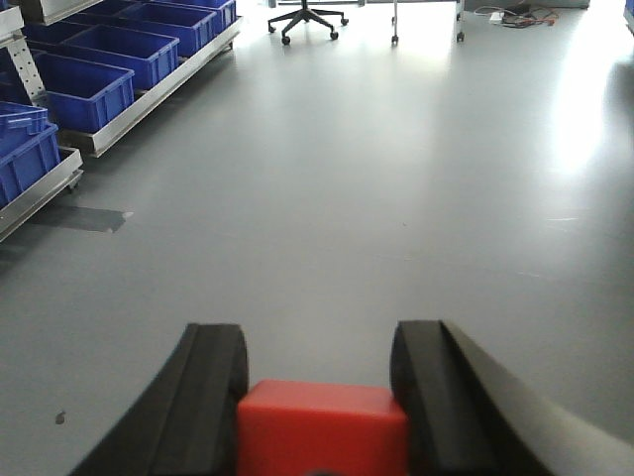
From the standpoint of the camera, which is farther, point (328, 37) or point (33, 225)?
point (328, 37)

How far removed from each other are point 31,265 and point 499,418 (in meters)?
1.969

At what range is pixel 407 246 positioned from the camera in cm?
165.5

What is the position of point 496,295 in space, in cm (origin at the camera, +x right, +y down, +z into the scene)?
(52.6, 21.4, 144.4)

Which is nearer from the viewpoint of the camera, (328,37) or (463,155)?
(463,155)

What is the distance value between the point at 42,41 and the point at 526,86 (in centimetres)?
250.2

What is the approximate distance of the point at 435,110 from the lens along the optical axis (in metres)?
2.473

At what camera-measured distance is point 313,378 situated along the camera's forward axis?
1.259m

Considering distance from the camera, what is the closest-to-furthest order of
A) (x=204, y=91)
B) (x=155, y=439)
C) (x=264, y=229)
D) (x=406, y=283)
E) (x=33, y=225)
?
(x=155, y=439), (x=406, y=283), (x=264, y=229), (x=33, y=225), (x=204, y=91)

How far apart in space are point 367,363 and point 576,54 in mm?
2521

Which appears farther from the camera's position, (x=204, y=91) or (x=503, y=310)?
(x=204, y=91)

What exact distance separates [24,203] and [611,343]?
6.138 ft

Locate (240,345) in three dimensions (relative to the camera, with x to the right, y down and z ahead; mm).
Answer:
(-18, 29, 114)

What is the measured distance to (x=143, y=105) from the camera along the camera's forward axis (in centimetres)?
236.0

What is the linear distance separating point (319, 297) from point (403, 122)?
4.022 ft

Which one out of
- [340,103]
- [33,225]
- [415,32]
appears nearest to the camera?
[33,225]

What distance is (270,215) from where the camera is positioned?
186.6 cm

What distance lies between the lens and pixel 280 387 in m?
0.108

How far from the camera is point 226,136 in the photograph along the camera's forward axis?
2.448 metres

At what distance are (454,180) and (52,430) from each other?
1.555 m

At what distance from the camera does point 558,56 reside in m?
2.902

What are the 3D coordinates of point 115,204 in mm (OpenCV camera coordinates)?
(-827, -71, 2023)

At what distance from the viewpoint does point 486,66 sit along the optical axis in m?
2.880
